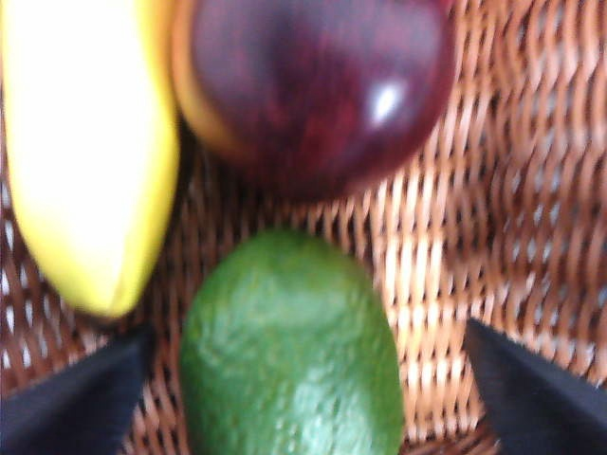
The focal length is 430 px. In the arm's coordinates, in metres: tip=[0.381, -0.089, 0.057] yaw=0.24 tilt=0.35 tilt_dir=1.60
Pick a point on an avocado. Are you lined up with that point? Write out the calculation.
Avocado: at (289, 351)
Spot straight below the gripper: (313, 331)
Error right in the image ~ -0.008 m
Error up in the image ~ 0.003 m
Image right, in the arm's axes = (cos(yaw), sin(yaw)) = (cos(0.24), sin(0.24)) = (0.971, 0.238)
Image up, in the arm's axes = (-sin(yaw), cos(yaw)) = (-0.238, 0.971)
Move = error right * image right + error up * image up = -0.008 * (0.971, 0.238) + 0.003 * (-0.238, 0.971) = (-0.008, 0.001) m
New position = tip + move = (0.381, -0.089) + (-0.008, 0.001) = (0.373, -0.088) m
Distance to move = sqrt((-0.008)**2 + 0.001**2) = 0.008 m
Lined up (within 0.02 m)? 0.008 < 0.02, so yes
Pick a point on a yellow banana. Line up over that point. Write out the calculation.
Yellow banana: at (91, 143)
Spot straight below the gripper: (313, 331)
Error right in the image ~ -0.053 m
Error up in the image ~ 0.050 m
Image right, in the arm's axes = (cos(yaw), sin(yaw)) = (cos(0.24), sin(0.24)) = (0.971, 0.238)
Image up, in the arm's axes = (-sin(yaw), cos(yaw)) = (-0.238, 0.971)
Move = error right * image right + error up * image up = -0.053 * (0.971, 0.238) + 0.050 * (-0.238, 0.971) = (-0.063, 0.036) m
New position = tip + move = (0.381, -0.089) + (-0.063, 0.036) = (0.318, -0.053) m
Distance to move = sqrt((-0.063)**2 + 0.036**2) = 0.073 m
Already lined up (within 0.02 m)? 0.073 >= 0.02, so no
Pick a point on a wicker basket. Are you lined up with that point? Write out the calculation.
Wicker basket: at (493, 190)
Spot straight below the gripper: (313, 331)
Error right in the image ~ 0.063 m
Error up in the image ~ 0.041 m
Image right, in the arm's axes = (cos(yaw), sin(yaw)) = (cos(0.24), sin(0.24)) = (0.971, 0.238)
Image up, in the arm's axes = (-sin(yaw), cos(yaw)) = (-0.238, 0.971)
Move = error right * image right + error up * image up = 0.063 * (0.971, 0.238) + 0.041 * (-0.238, 0.971) = (0.051, 0.055) m
New position = tip + move = (0.381, -0.089) + (0.051, 0.055) = (0.432, -0.034) m
Distance to move = sqrt(0.051**2 + 0.055**2) = 0.075 m
Lined up (within 0.02 m)? 0.075 >= 0.02, so no
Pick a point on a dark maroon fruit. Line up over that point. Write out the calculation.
Dark maroon fruit: at (319, 90)
Spot straight below the gripper: (313, 331)
Error right in the image ~ -0.002 m
Error up in the image ~ 0.056 m
Image right, in the arm's axes = (cos(yaw), sin(yaw)) = (cos(0.24), sin(0.24)) = (0.971, 0.238)
Image up, in the arm's axes = (-sin(yaw), cos(yaw)) = (-0.238, 0.971)
Move = error right * image right + error up * image up = -0.002 * (0.971, 0.238) + 0.056 * (-0.238, 0.971) = (-0.015, 0.054) m
New position = tip + move = (0.381, -0.089) + (-0.015, 0.054) = (0.366, -0.035) m
Distance to move = sqrt((-0.015)**2 + 0.054**2) = 0.056 m
Already lined up (within 0.02 m)? 0.056 >= 0.02, so no
